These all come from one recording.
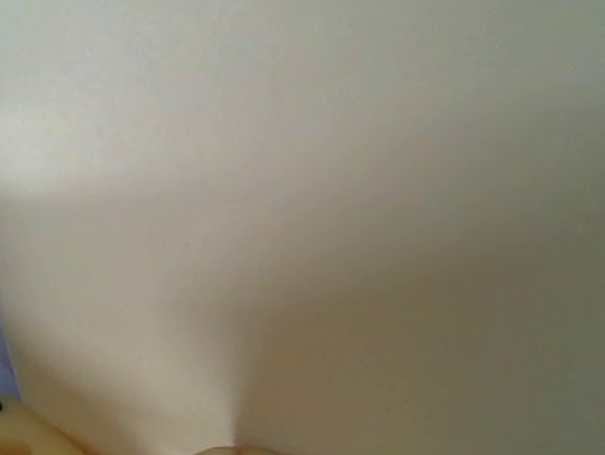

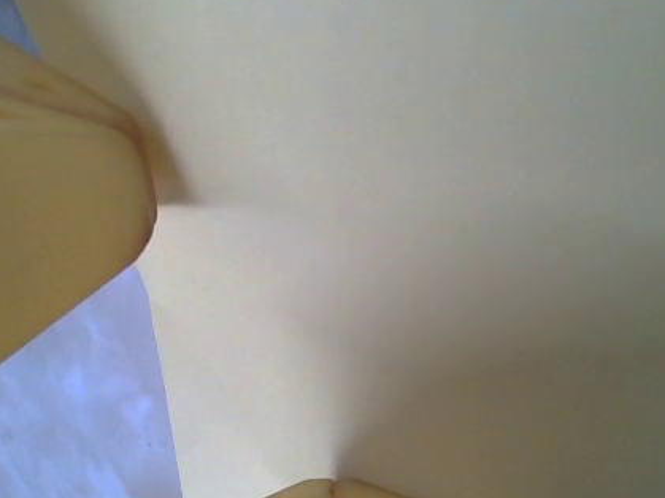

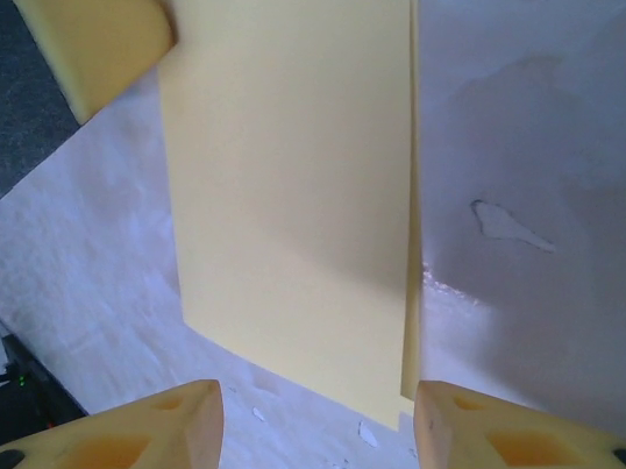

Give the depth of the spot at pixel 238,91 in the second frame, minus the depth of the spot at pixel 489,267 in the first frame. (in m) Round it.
0.02 meters
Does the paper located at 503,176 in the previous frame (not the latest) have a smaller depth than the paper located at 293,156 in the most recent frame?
Yes
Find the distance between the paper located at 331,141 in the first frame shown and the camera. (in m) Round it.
0.07 meters
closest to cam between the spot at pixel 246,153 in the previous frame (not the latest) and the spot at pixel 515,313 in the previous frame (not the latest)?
The spot at pixel 515,313 in the previous frame (not the latest)
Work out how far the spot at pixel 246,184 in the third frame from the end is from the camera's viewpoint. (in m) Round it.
0.08 meters
